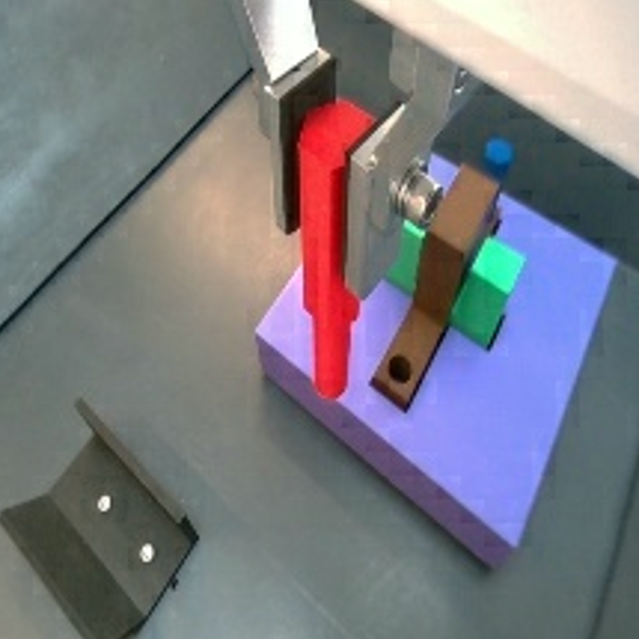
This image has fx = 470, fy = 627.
> Please report how much more distance separates the camera from the purple platform at 485,485 than from the red peg at 325,242.
roughly 19.0 cm
> Please report how much more distance separates the camera from pixel 566,295 than from pixel 393,200.
roughly 28.2 cm
> Please report how much more distance separates the camera from pixel 530,289 than from the brown board at 450,271.
roughly 6.5 cm
> Please report how much more distance separates the camera from pixel 1,224 than from pixel 438,361.
roughly 7.9 cm
> distance from camera to pixel 188,628?
roughly 33.7 cm
> Work out how far pixel 147,81 is from the camera's viewpoint.
roughly 53.8 cm
